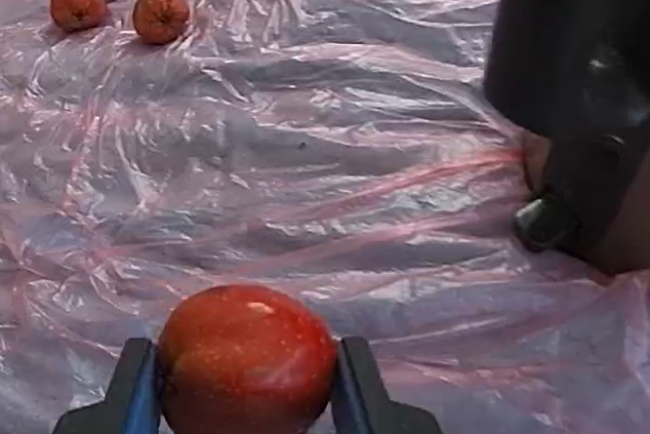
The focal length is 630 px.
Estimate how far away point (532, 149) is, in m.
0.259
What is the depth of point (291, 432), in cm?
10.8
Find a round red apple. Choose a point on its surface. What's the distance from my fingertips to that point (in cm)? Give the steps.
Where the fingertips would meet: at (249, 365), depth ≈ 12.9 cm
Round red apple: at (245, 370), depth ≈ 10.4 cm
Forward = object depth - fingertip depth = 10.4 - 12.9 = -2.5 cm
Right of the fingertips ≈ -0.1 cm
Down from the fingertips ≈ -0.6 cm
Total distance = sqrt(forward^2 + right^2 + down^2) = sqrt((-2.5)^2 + (-0.1)^2 + (-0.6)^2) = 2.6 cm
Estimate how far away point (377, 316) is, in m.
0.213
